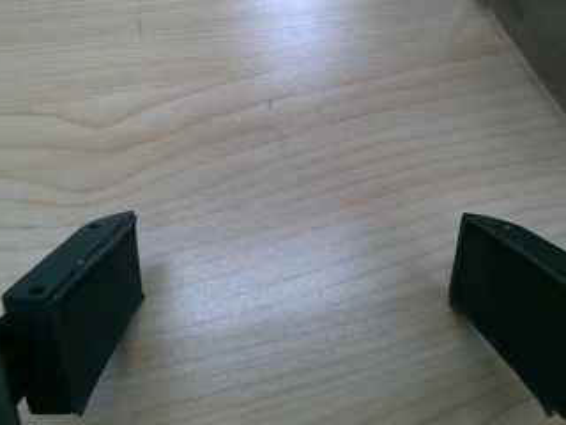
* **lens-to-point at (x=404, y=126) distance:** 13.1 centimetres.
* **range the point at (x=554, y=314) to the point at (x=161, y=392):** 8.1 centimetres.
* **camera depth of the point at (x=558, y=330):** 6.5 centimetres.
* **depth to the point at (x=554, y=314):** 6.6 centimetres.
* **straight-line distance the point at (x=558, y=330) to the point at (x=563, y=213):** 6.7 centimetres.
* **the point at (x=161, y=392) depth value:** 8.9 centimetres.
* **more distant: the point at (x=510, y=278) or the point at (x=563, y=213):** The point at (x=563, y=213).
